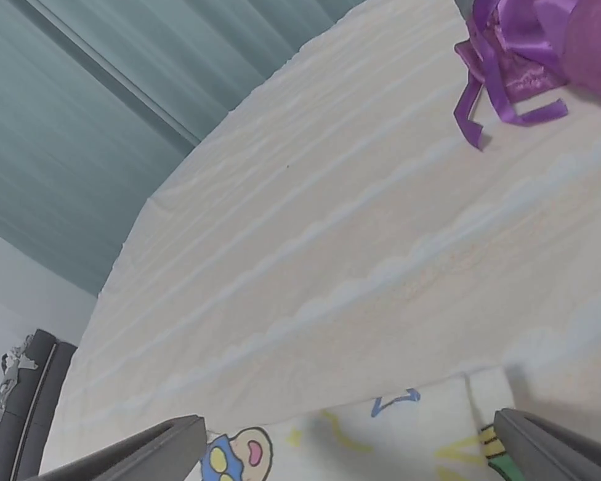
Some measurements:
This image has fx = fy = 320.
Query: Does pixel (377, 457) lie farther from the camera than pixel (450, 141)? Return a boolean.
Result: false
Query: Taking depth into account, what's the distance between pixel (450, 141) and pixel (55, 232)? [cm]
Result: A string stretched from pixel (450, 141) to pixel (55, 232) would measure 232.3 centimetres.
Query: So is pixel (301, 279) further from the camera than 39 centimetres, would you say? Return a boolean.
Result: false
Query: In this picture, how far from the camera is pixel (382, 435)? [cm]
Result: The distance from the camera to pixel (382, 435) comes out to 9.8 centimetres.
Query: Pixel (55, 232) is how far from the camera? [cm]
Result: Pixel (55, 232) sits 180.3 centimetres from the camera.
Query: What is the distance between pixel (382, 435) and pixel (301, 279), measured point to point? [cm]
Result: distance from pixel (382, 435) to pixel (301, 279) is roughly 14.1 centimetres
